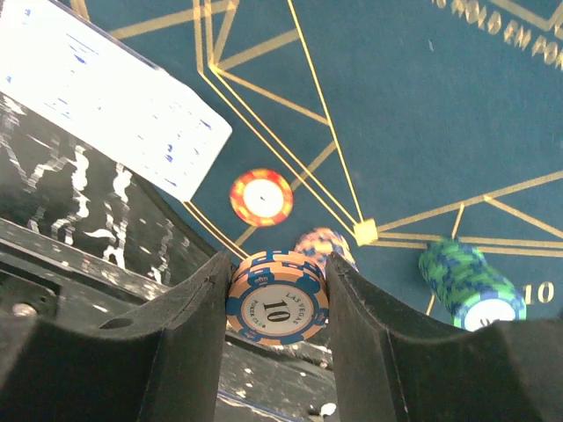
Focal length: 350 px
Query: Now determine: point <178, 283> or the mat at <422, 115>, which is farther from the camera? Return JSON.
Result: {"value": "point <178, 283>"}
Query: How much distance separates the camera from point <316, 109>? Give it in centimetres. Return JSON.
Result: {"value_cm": 22.7}
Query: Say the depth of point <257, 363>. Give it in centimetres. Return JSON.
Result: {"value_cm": 32.8}
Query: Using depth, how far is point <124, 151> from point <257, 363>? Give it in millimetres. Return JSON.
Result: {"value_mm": 225}
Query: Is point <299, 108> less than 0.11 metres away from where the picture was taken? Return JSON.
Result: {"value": false}
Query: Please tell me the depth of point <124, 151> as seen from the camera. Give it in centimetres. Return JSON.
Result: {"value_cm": 22.8}
